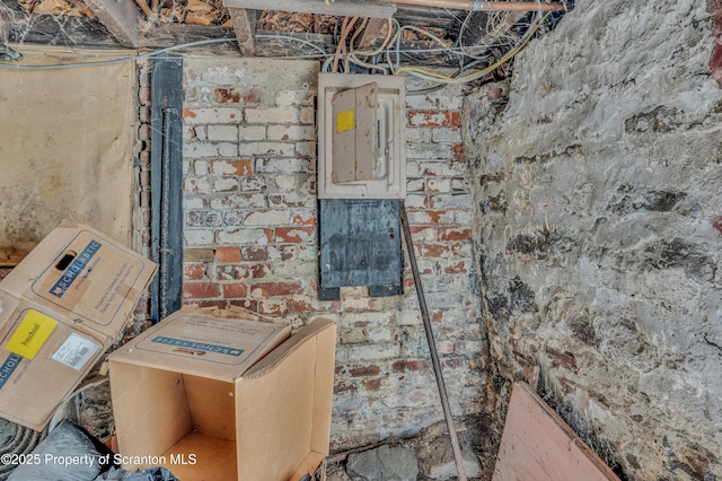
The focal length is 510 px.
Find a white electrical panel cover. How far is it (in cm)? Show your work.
Position in the image: (361, 137)
Opposite edges: (359, 75), (363, 198)
Span in pixels = √((363 − 359)² + (198 − 75)²) = 123 px
True span ≈ 45.1 cm
Distance = focal length × true span / span in pixels = 510 × 45.1 / 123 = 187.0 cm
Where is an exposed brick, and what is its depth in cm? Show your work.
Position in the image: (212, 115)
Opposite edges: (183, 116), (241, 115)
Span in pixels = √((241 − 183)² + (116 − 115)²) = 58 px
True span ≈ 22.5 cm
Distance = focal length × true span / span in pixels = 510 × 22.5 / 58 = 197.8 cm
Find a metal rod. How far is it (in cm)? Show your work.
Position in the image: (165, 211)
Opposite edges: (163, 317), (165, 98)
Span in pixels = √((165 − 163)² + (317 − 98)²) = 219 px
True span ≈ 82.5 cm
Distance = focal length × true span / span in pixels = 510 × 82.5 / 219 = 192.1 cm
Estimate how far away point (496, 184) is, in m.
1.92
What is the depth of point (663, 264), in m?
1.27
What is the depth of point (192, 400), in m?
1.83
